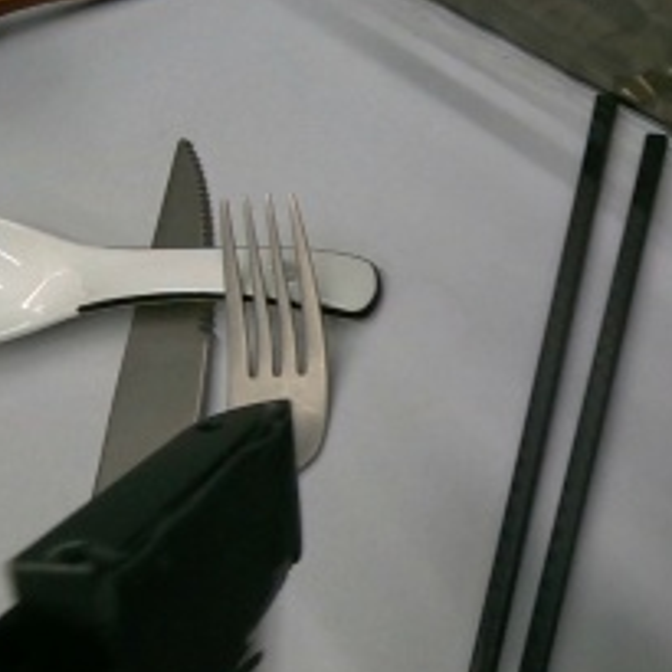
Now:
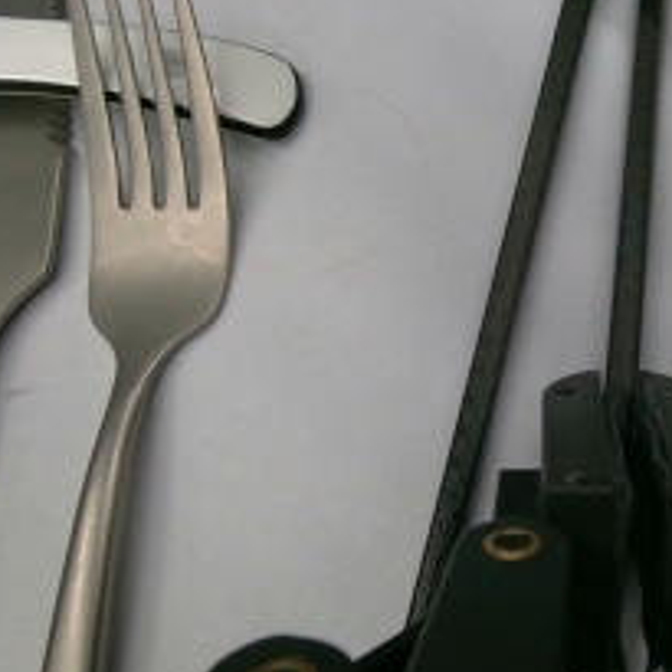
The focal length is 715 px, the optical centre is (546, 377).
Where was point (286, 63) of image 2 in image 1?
[369, 263]
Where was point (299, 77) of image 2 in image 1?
[378, 271]
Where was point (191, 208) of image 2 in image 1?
[300, 374]
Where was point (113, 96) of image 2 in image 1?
[247, 298]
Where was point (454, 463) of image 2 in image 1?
[498, 562]
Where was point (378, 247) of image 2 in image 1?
[438, 396]
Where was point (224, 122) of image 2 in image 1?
[325, 310]
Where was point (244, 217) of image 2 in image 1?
[338, 379]
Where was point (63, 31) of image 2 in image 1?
[215, 255]
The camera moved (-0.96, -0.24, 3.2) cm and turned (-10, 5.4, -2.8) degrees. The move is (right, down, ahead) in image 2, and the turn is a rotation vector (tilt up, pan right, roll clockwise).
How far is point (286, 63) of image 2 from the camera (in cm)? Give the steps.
Same point in image 1: (369, 263)
Lens distortion: small
With the camera's turn undone = (369, 263) rotated by (10, -5.4, 2.8) degrees = (295, 113)
Parallax in y = 113 - 63 = 50 px
Pixels from centre = 113 - 377 = -264 px
Depth = (focal length × move down - pixels from centre × move ahead) / parallax = (715 × (-0.24) - (-264) × 3.2) / 50 = (-171.6 - (-844.8)) / 50 = 673.2 / 50 = 13.5 cm
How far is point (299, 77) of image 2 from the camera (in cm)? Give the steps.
Same point in image 1: (378, 271)
Lens distortion: small
With the camera's turn undone = (378, 271) rotated by (10, -5.4, 2.8) degrees = (305, 123)
Parallax in y = 123 - 77 = 46 px
Pixels from centre = 123 - 377 = -254 px
Depth = (focal length × move down - pixels from centre × move ahead) / parallax = (715 × (-0.24) - (-254) × 3.2) / 46 = (-171.6 - (-812.8)) / 46 = 641.2 / 46 = 13.9 cm
